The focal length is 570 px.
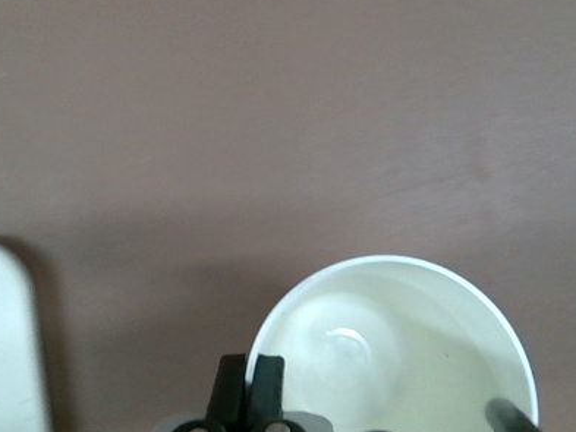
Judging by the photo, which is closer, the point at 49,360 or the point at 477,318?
the point at 477,318

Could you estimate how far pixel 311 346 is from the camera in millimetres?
221

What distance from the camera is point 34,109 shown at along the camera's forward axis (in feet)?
0.94

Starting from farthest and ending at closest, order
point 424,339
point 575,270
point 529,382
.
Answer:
point 575,270
point 424,339
point 529,382

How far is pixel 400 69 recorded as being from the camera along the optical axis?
28.1 centimetres

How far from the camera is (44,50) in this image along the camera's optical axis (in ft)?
0.94

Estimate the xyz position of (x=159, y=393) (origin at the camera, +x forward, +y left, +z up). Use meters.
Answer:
(0.285, 0.064, -0.087)

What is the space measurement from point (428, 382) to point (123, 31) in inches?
8.64

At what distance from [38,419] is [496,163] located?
25.7cm

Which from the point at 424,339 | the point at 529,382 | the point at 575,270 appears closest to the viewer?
the point at 529,382

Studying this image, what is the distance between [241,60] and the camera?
0.930 feet

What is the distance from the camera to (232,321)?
0.28 metres

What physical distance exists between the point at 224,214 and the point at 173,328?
6.2cm

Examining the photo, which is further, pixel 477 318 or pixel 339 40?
pixel 339 40

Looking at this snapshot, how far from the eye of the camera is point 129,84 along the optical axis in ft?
0.94

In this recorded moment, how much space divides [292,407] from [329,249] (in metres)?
0.09

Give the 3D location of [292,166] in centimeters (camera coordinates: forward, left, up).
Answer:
(28.3, -0.2, 2.5)

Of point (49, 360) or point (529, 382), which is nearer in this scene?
point (529, 382)

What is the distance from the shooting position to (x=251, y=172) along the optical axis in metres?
0.28

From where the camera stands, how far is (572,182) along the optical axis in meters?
0.28

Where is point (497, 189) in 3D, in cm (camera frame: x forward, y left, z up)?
(28.0, -10.4, 1.3)

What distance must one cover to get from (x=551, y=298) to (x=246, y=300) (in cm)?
15.0

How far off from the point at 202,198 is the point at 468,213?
132 millimetres
